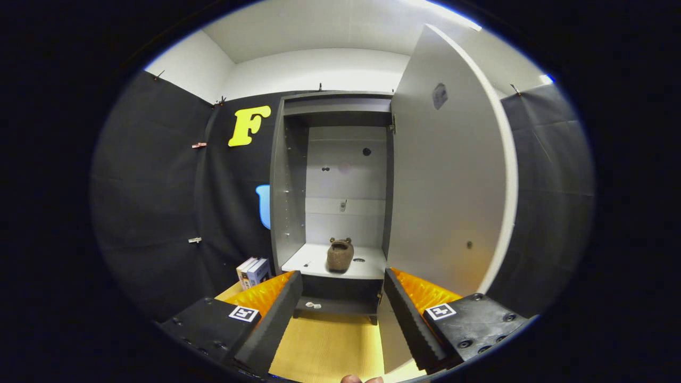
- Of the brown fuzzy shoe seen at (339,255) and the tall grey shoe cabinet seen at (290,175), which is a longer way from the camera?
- The tall grey shoe cabinet
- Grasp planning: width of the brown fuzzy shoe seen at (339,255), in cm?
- 8.4cm
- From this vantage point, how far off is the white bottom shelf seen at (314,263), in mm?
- 549mm
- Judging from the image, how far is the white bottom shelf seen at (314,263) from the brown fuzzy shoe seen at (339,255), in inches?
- 4.5in
